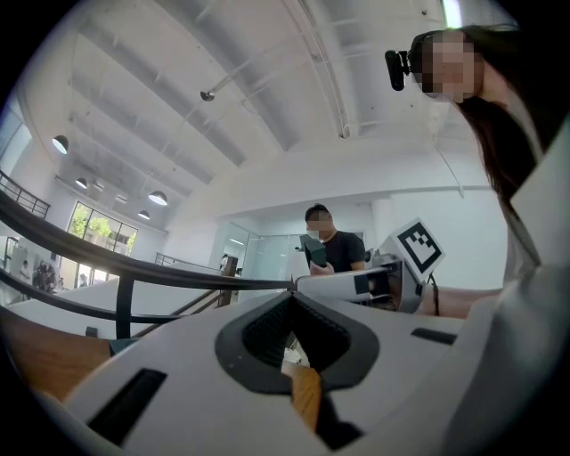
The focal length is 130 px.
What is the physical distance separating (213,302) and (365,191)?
9.317 feet

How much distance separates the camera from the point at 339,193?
5.770 feet

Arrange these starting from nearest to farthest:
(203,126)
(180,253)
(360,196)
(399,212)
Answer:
(399,212) → (360,196) → (203,126) → (180,253)

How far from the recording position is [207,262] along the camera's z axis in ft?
8.958

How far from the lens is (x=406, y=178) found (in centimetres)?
139.2

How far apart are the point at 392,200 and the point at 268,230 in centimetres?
348.5

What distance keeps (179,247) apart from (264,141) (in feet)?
13.134

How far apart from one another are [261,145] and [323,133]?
4.562 feet

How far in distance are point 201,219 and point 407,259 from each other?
13.429 feet

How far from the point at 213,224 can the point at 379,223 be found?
3.908 metres

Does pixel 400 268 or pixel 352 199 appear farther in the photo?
pixel 352 199

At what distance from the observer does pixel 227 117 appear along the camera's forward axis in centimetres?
214.2

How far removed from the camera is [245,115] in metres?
2.103

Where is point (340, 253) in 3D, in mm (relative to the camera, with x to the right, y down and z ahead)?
(346, 172, 834)

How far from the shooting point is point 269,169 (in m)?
2.686

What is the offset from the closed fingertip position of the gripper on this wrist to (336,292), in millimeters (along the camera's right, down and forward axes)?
(41, 13, 14)

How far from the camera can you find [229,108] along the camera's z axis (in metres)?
1.963

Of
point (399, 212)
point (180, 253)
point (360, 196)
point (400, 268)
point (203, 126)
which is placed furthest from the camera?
point (180, 253)

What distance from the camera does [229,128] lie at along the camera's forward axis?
2394 millimetres

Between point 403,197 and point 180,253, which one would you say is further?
point 180,253

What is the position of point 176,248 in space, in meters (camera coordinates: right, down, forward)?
(-3.613, 0.716, 3.646)

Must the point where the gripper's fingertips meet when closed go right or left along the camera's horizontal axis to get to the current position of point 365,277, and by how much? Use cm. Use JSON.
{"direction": "right", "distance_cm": 7.2}

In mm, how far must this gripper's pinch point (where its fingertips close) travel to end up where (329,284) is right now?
40

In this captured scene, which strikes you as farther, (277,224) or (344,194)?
(277,224)

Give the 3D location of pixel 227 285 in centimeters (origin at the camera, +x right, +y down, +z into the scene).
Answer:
(-34.1, 33.4, 69.6)

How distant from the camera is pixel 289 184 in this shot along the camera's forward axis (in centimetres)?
224.6

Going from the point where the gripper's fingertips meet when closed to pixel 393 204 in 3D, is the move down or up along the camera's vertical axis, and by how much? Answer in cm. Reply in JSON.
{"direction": "up", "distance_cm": 34.5}
